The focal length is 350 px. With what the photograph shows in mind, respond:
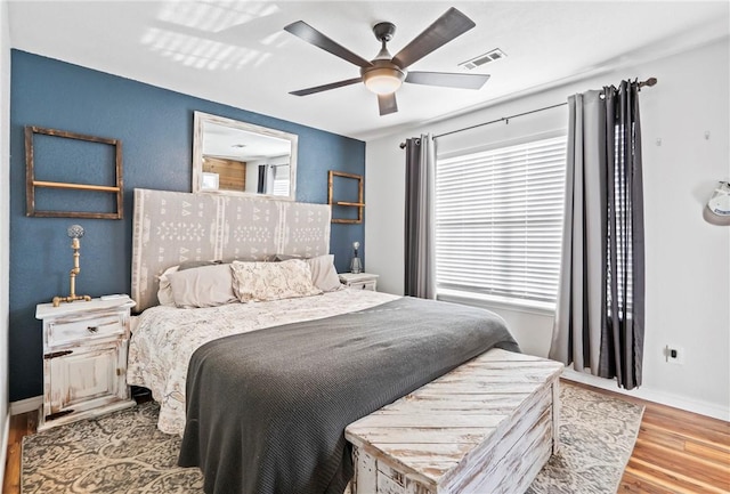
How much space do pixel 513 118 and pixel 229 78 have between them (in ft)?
8.56

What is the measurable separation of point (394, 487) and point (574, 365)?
2345 mm

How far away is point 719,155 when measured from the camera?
240 cm

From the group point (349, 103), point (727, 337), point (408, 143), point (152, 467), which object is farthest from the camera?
point (408, 143)

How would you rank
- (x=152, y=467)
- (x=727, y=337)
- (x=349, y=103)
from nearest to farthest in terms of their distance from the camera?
1. (x=152, y=467)
2. (x=727, y=337)
3. (x=349, y=103)

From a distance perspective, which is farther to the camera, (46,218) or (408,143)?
(408,143)

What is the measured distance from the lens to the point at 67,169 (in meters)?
2.67

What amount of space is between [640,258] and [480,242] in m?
1.42

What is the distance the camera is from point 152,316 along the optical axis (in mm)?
2541

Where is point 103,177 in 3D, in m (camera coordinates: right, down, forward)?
(-2.08, -0.55, 2.82)

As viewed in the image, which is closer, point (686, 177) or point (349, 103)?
point (686, 177)

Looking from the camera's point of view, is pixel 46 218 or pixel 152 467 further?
pixel 46 218

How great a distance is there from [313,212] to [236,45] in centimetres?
198

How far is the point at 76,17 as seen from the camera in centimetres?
213

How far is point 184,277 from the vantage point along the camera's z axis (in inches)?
108

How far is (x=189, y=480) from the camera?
1.80m

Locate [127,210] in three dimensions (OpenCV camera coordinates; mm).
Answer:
(-1975, -303, 2939)

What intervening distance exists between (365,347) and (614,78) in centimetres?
293

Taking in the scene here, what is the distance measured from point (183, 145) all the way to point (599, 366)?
3980 millimetres

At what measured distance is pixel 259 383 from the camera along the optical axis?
140 cm

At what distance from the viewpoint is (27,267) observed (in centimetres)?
254

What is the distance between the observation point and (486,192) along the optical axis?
371 centimetres

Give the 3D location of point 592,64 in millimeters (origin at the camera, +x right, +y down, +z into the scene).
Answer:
(1748, -1402, 2719)
